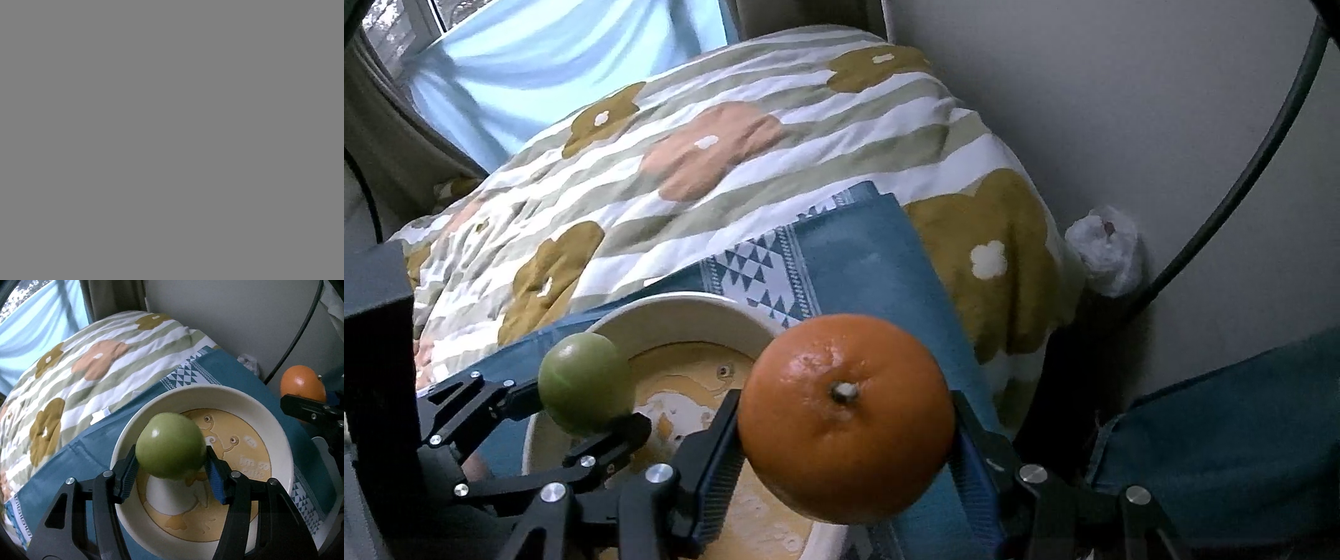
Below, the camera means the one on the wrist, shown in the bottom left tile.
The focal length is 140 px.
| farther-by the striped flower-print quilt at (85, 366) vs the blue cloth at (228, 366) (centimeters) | 27 |
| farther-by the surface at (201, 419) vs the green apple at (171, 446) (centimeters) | 9 |
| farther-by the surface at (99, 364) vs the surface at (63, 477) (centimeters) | 35 |
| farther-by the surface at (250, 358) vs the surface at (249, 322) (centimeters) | 13 |
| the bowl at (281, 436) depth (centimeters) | 12 |
